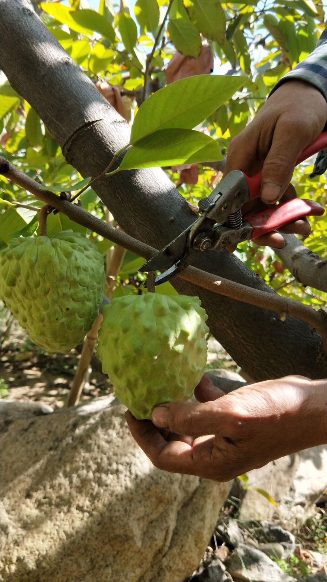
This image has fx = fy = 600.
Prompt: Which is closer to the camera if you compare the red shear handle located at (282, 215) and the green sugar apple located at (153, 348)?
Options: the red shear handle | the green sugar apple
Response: the green sugar apple

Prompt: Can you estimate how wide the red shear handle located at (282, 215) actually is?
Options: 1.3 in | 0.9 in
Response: 0.9 in

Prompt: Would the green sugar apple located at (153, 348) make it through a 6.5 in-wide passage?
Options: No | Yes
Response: Yes

